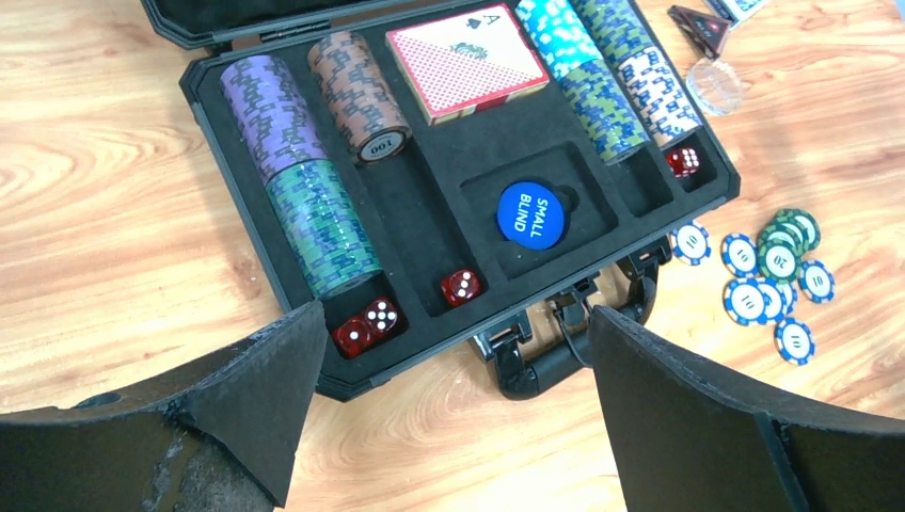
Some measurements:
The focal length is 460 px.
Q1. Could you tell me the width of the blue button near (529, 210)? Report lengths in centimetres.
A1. 5 cm

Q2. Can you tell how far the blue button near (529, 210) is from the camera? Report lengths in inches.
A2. 12 in

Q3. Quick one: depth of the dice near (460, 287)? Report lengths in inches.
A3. 11 in

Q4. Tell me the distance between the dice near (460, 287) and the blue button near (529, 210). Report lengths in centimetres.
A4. 8 cm

